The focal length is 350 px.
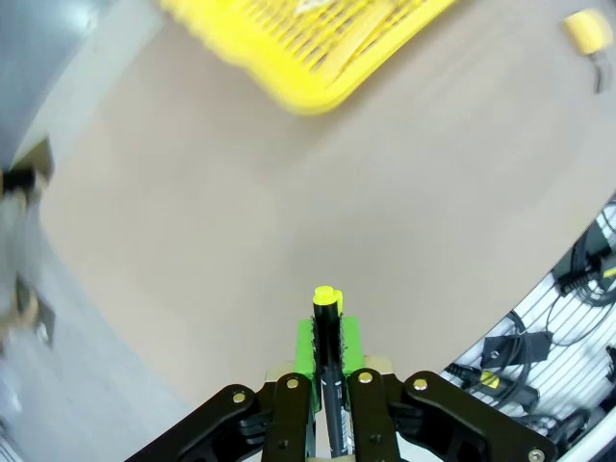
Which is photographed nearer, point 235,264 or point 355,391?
point 355,391

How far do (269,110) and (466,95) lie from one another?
0.235 m

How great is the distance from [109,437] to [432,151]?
2330 millimetres

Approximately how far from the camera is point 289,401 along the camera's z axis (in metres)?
0.098

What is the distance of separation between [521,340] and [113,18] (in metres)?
1.940

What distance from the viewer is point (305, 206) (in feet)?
1.334

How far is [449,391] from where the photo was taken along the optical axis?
0.094 meters

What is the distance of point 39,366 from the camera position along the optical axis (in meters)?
1.645

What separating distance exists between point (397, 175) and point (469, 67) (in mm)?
164

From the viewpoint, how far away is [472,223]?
15.20 inches

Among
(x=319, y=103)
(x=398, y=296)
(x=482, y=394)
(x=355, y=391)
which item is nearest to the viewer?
(x=355, y=391)

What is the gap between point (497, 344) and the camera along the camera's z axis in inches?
21.16

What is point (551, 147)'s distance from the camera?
1.168 feet

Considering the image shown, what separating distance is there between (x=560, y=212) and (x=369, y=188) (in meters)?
0.261

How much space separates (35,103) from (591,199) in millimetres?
2213

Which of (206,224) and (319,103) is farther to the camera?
(206,224)

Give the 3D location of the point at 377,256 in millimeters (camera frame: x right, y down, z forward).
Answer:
(85, 28, 406)

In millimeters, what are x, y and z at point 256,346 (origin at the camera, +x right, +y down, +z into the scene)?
(-66, 151, 445)

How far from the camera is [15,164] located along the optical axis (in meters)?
1.441

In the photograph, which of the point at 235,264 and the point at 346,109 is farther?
the point at 235,264

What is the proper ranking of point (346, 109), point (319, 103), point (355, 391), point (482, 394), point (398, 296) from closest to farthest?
point (355, 391)
point (319, 103)
point (346, 109)
point (398, 296)
point (482, 394)

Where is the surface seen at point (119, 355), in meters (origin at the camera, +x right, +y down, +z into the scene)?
(-0.941, 0.621, 1.512)

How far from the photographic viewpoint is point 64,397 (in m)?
1.658
